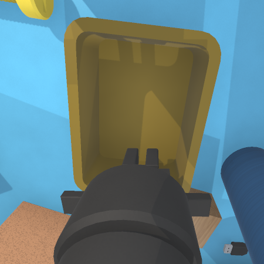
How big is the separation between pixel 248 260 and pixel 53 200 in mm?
278

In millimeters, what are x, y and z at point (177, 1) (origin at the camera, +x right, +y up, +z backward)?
(36, 101, -138)

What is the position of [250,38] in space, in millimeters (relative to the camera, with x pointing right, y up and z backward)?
(98, 77, -140)

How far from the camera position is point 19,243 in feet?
0.64

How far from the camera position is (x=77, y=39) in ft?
0.37

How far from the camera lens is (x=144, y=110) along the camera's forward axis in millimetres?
171

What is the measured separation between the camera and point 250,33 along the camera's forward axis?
0.14 metres

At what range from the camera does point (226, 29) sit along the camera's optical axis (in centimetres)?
14.0

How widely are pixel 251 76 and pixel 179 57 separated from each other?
0.07 metres

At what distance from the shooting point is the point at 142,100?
168 millimetres

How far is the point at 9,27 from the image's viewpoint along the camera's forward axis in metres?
0.16

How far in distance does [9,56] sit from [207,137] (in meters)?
0.20

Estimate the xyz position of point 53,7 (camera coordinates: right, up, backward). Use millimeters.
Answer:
(-60, 97, -149)

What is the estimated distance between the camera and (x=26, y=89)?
18.1 centimetres

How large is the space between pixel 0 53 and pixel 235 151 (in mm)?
239

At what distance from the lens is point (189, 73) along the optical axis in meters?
0.15

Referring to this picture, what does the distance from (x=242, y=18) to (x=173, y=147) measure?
0.406ft
